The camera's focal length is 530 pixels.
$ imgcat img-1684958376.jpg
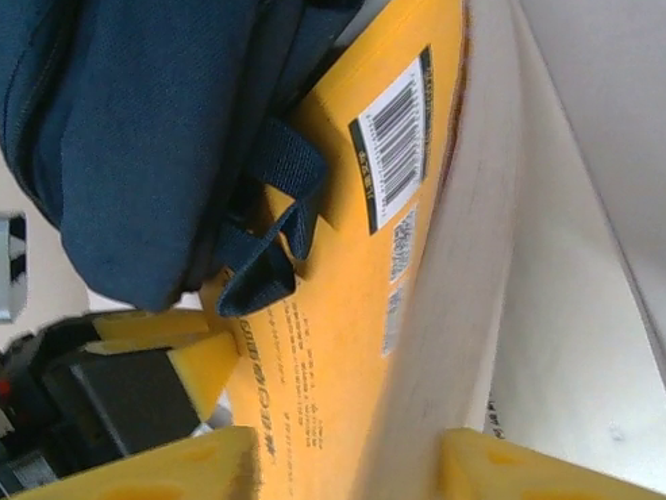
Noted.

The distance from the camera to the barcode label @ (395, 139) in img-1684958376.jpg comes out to 12.8 cm.
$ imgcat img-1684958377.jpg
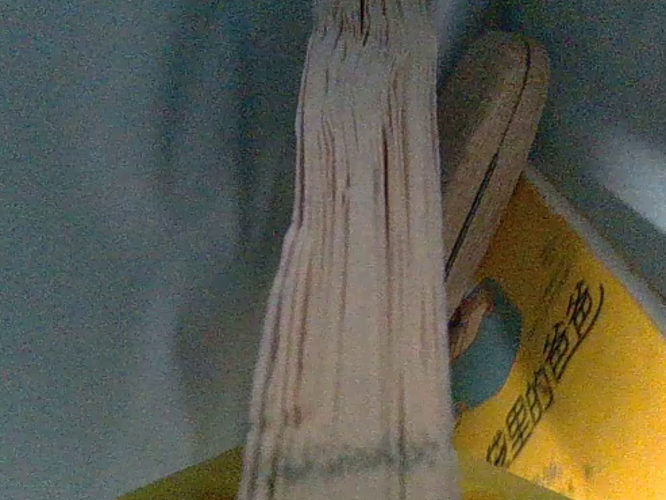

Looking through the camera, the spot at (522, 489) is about 6.8 cm away.
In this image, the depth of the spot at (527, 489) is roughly 6.8 cm.
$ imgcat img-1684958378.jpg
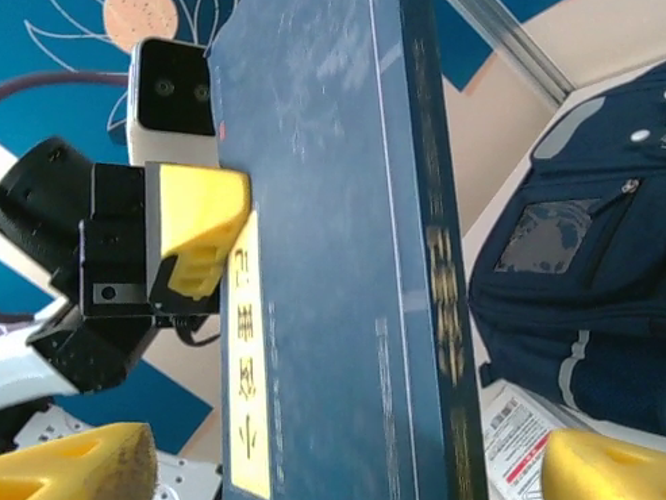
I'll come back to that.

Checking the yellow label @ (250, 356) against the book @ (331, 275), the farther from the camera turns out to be the yellow label.
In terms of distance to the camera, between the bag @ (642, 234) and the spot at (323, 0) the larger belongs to the bag @ (642, 234).
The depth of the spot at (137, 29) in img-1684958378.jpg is 76.2 cm.
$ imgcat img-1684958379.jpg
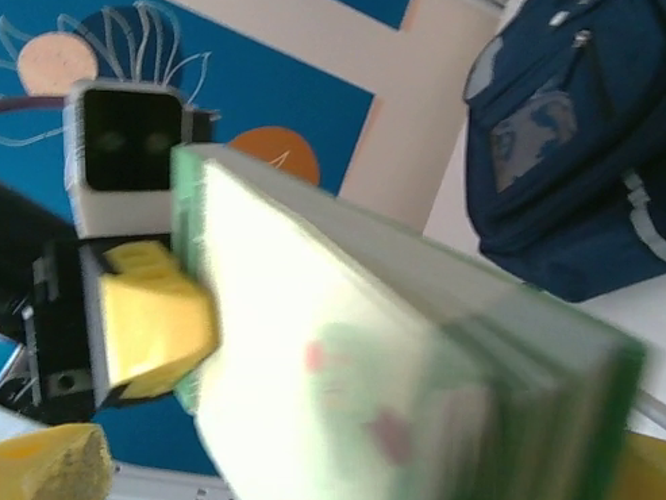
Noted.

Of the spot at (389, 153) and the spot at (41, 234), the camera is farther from the spot at (389, 153).
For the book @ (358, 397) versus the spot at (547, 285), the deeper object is the spot at (547, 285).
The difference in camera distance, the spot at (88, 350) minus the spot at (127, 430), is -56.2 cm.
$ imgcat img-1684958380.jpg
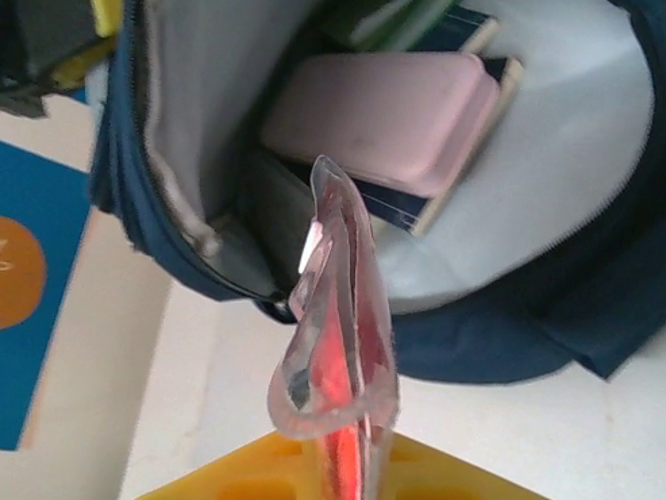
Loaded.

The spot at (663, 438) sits 23.7 cm from the camera.
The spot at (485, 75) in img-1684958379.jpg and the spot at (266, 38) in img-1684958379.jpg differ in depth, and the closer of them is the spot at (485, 75) in img-1684958379.jpg.
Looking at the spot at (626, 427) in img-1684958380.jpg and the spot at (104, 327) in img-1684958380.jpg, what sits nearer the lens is the spot at (626, 427) in img-1684958380.jpg.
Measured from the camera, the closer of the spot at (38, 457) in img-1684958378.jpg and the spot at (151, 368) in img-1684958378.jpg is the spot at (38, 457) in img-1684958378.jpg.
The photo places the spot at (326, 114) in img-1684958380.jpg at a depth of 37.2 cm.
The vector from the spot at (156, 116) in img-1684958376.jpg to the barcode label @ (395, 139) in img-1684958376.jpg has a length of 6.1 cm.
